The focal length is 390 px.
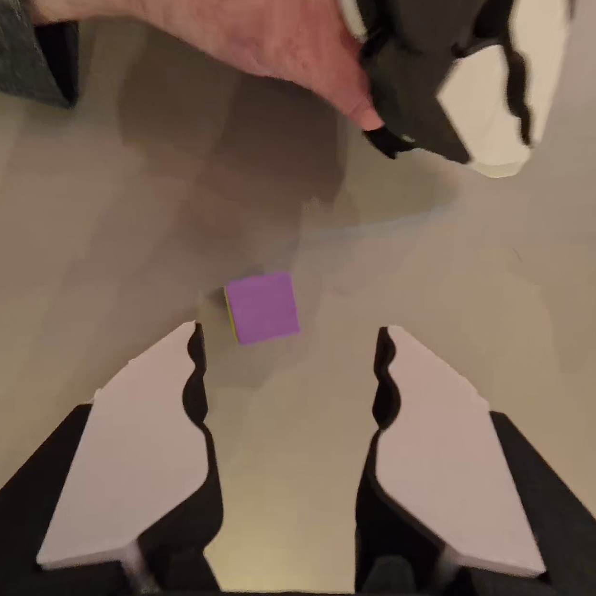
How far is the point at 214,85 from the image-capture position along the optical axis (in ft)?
0.720

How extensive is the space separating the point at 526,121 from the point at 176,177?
16.9 centimetres

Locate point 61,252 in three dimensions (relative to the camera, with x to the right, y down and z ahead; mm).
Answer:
(-124, -22, 205)

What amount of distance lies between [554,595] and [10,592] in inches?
3.10

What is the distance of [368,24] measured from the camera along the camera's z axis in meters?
0.132

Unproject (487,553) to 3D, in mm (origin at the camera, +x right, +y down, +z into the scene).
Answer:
(30, 41, 56)

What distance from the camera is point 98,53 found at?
20.9 cm

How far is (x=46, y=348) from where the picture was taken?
0.203 metres

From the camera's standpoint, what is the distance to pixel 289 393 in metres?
0.228

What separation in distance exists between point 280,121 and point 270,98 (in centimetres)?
1.2

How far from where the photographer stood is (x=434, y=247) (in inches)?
9.62

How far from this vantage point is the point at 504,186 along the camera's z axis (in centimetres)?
25.2

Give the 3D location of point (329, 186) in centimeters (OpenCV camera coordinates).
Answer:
(1.7, -6.0, 23.2)

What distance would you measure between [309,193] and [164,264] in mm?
90

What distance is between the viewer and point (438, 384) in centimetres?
9.6

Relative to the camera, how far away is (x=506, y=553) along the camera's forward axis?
56 millimetres
